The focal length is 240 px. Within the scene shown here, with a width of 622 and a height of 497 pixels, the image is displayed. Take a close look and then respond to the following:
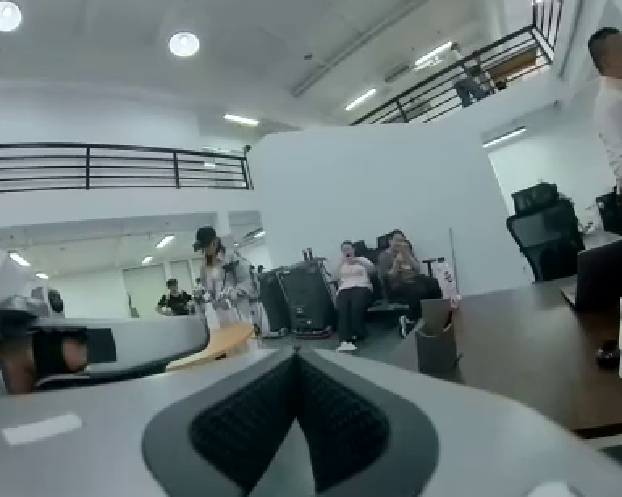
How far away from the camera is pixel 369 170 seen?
10.757 feet

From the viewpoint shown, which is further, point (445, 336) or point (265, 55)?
point (265, 55)

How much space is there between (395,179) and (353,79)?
19.061 ft

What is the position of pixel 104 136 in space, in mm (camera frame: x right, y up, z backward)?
(-3858, 2019, -3416)

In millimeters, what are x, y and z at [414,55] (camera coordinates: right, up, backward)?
(3211, 5808, -5827)

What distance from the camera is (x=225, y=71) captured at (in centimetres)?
527.0

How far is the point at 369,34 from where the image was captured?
16.099ft

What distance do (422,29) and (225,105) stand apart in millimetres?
5768

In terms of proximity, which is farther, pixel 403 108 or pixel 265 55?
pixel 265 55

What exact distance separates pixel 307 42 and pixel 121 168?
5280 millimetres

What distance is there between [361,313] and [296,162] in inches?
109.16

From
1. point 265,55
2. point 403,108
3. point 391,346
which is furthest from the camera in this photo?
point 265,55

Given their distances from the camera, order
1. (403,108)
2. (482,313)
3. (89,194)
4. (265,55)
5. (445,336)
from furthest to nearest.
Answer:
(265,55)
(403,108)
(89,194)
(482,313)
(445,336)

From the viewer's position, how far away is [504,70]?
290.5cm

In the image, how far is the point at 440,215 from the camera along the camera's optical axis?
2752 mm

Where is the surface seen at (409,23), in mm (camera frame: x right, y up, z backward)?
(2614, 5757, -4575)

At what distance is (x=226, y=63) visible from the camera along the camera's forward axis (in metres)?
4.949

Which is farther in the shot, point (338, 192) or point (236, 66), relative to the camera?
point (236, 66)

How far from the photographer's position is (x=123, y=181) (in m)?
3.483

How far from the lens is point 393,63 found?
6.143 metres

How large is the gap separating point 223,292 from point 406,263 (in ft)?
6.462

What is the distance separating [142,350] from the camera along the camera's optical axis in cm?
12.2

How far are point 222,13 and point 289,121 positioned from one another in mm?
3801
